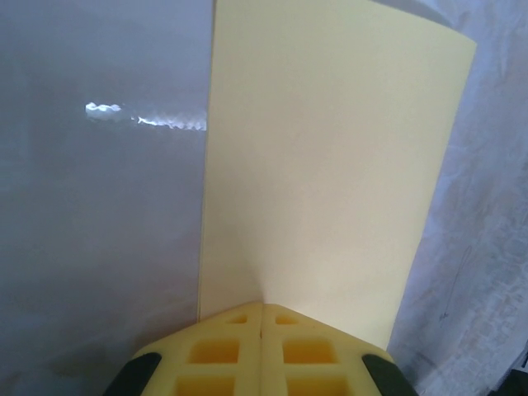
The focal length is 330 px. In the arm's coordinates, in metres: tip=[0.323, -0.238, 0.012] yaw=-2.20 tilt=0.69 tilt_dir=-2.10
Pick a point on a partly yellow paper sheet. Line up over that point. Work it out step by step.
Partly yellow paper sheet: at (336, 94)
Going straight down, the gripper lands at: (261, 319)
Offset right in the image ≈ 0.024 m
Offset up in the image ≈ 0.061 m
Image right, in the arm's axes = (cos(yaw), sin(yaw)) = (cos(-2.20), sin(-2.20)) = (-0.589, -0.808)
Image up, in the arm's axes = (-sin(yaw), cos(yaw)) = (0.808, -0.589)
Move = offset right · image right + offset up · image up = 0.024 · (-0.589, -0.808) + 0.061 · (0.808, -0.589) = (0.035, -0.055) m
New position = tip + move = (0.323, -0.238) + (0.035, -0.055) = (0.358, -0.293) m
Length of the move = √(0.035² + (-0.055)²) = 0.065 m
Lined up before the move (within 0.02 m)? 0.065 ≥ 0.02, so no
